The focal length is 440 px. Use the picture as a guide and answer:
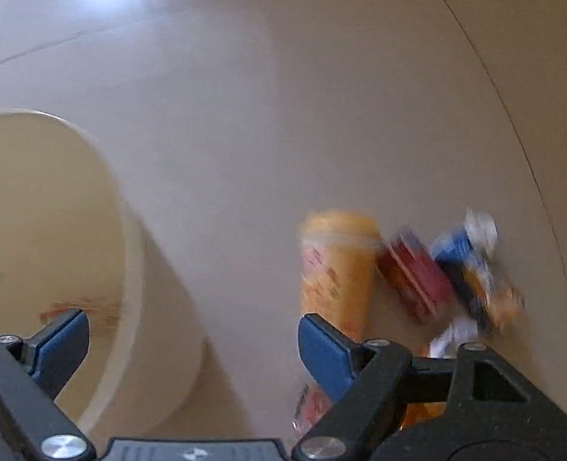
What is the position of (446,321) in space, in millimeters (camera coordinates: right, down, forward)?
(180, 97, 449)

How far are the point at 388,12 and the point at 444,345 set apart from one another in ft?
1.586

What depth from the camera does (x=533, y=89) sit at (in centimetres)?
54.7

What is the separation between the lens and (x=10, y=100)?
571 mm

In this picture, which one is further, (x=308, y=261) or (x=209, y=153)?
(x=209, y=153)

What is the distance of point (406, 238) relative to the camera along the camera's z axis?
43.3cm

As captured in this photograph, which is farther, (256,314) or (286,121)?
(286,121)

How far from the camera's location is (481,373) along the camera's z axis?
0.285ft

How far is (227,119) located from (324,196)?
0.521 ft

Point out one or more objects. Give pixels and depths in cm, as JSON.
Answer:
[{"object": "red packet", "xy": [411, 281], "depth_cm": 41.8}, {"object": "yellow cup", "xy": [337, 267], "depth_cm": 40.2}]

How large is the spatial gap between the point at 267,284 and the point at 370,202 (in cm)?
15.0

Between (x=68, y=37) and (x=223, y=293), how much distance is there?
499 millimetres

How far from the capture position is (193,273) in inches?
18.73

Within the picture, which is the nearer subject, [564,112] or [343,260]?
[343,260]

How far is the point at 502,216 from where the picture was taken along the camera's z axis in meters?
0.487

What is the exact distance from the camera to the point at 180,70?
573 mm

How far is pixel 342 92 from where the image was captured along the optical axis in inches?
21.69

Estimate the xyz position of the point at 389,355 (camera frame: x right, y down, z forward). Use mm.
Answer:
(24, 28, 93)
